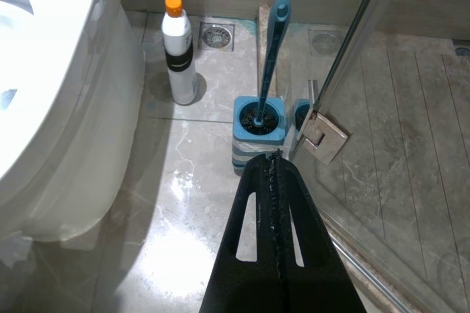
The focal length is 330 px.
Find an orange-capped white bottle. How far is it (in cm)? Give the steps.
Pixel: (179, 55)
Edge pixels: (165, 53), (194, 50)
Span in pixels = √((194 − 165)² + (53 − 50)²) = 29 px
True span ≈ 6.4 cm
Depth = focal length × true span / span in pixels = 330 × 6.4 / 29 = 72.8 cm
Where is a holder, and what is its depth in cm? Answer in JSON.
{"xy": [258, 130], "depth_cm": 63.8}
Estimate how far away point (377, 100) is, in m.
0.371
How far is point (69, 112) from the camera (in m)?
0.403
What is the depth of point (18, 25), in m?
0.494
